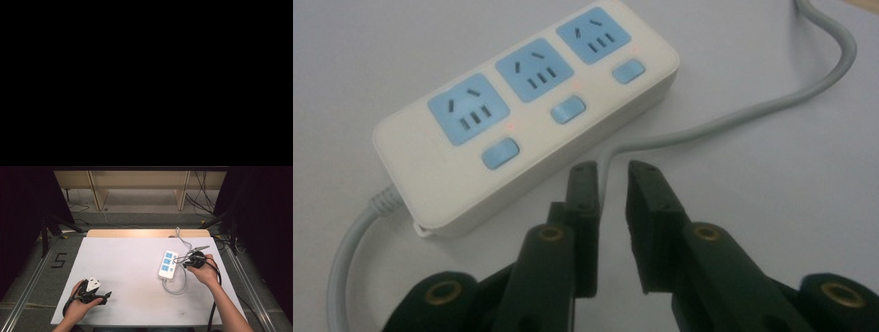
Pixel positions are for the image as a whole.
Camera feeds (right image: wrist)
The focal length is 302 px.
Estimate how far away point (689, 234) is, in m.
0.07
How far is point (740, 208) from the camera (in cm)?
17.3
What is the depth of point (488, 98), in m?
0.16
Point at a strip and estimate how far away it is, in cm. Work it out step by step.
Position in the image: (528, 118)
Edge pixels: (398, 190), (661, 37)
Size in pixels = √((661 − 398)² + (190 − 37)²) = 304 px
True size ≈ 16.5 cm
Distance from the camera = focal length × true size / size in pixels = 302 × 16.5 / 304 = 16.4 cm
